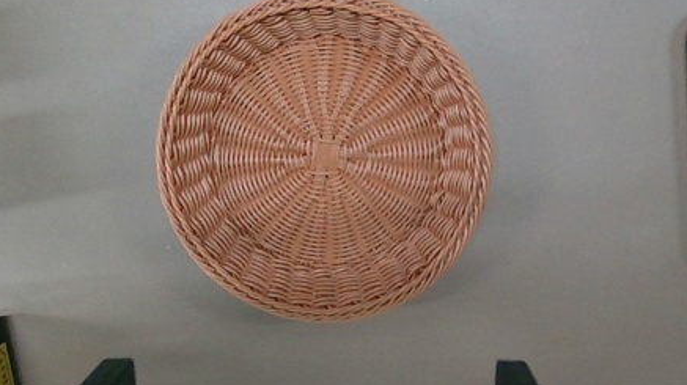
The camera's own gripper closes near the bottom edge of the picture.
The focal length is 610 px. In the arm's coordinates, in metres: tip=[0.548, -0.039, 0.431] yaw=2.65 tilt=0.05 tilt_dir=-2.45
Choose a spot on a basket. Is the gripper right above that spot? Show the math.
Basket: pixel (324, 151)
Where the gripper would land: (342, 177)
Offset right in the image ≈ -0.016 m
Offset up in the image ≈ 0.024 m
Image right, in the arm's axes = (cos(yaw), sin(yaw)) = (cos(2.65), sin(2.65)) = (-0.882, 0.472)
Image up, in the arm's axes = (-sin(yaw), cos(yaw)) = (-0.472, -0.882)
Move = offset right · image right + offset up · image up = -0.016 · (-0.882, 0.472) + 0.024 · (-0.472, -0.882) = (0.003, -0.029) m
Target = tip + move = (0.548, -0.039) + (0.003, -0.029) = (0.551, -0.068) m
Length of the move = √(0.003² + (-0.029)²) = 0.029 m
Lined up (within 0.02 m)? 0.029 ≥ 0.02, so no
